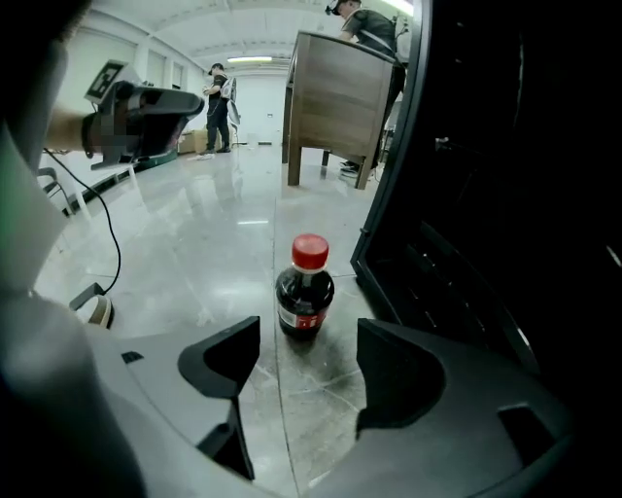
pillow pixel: Not in view.
bottle (x, y): <303, 293>
